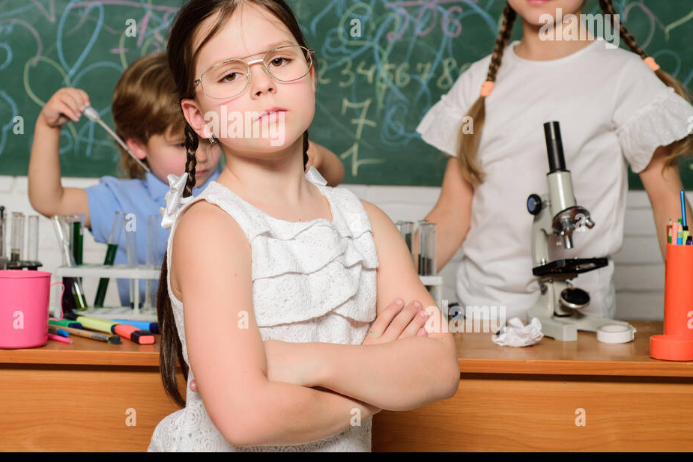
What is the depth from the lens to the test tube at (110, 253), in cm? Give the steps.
Edge pixels: (121, 211), (97, 307)
True size across the view ≈ 19.1 cm
Size in the image = √((121 - 97)² + (307 - 211)²) = 99 px
Focal length ≈ 850 px
Distance from the camera = focal length · true size / size in the image = 850 · 19.1 / 99 = 164.0 cm
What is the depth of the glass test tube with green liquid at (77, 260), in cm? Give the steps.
Edge pixels: (72, 216), (82, 310)
True size across the view ≈ 17.9 cm
Size in the image = √((82 - 72)² + (310 - 216)²) = 95 px
Distance from the camera = focal length · true size / size in the image = 850 · 17.9 / 95 = 160.2 cm
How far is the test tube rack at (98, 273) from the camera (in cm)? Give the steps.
Edge pixels: (54, 274), (158, 279)
True size across the view ≈ 19.2 cm
Size in the image = √((158 - 54)² + (279 - 274)²) = 104 px
Distance from the camera = focal length · true size / size in the image = 850 · 19.2 / 104 = 156.9 cm
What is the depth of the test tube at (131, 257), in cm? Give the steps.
Edge pixels: (129, 213), (135, 313)
True size across the view ≈ 18.8 cm
Size in the image = √((135 - 129)² + (313 - 213)²) = 100 px
Distance from the camera = focal length · true size / size in the image = 850 · 18.8 / 100 = 159.8 cm
